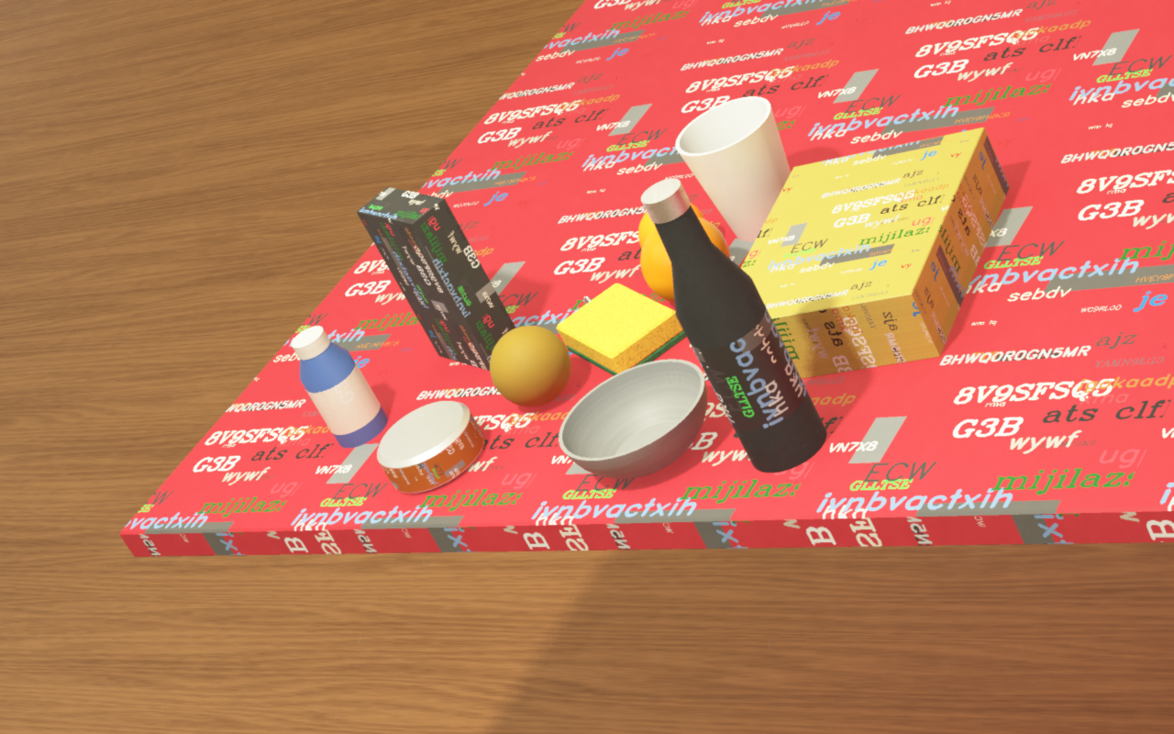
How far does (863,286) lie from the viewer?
186.2cm

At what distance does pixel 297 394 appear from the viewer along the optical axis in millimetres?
2279

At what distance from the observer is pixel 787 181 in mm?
2058

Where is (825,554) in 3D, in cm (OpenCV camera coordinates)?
(27.9, 21.9, 292.1)

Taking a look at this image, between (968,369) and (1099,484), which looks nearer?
(1099,484)

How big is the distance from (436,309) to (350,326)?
220 millimetres

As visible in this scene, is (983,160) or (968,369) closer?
(968,369)

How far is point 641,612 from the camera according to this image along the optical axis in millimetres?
2991

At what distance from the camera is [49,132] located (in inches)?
217.90

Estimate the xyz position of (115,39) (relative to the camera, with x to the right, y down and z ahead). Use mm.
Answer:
(-1112, -770, 5895)

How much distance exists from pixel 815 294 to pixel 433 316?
16.33 inches

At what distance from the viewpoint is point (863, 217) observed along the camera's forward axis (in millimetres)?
1949

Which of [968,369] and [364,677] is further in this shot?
[364,677]

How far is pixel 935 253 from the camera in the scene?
1.87m

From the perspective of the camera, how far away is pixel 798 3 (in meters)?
2.51

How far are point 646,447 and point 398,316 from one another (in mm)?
534

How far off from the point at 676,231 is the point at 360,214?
0.48 meters

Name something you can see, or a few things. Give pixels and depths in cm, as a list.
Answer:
- box (437, 274): 209.7 cm
- can (430, 447): 200.9 cm
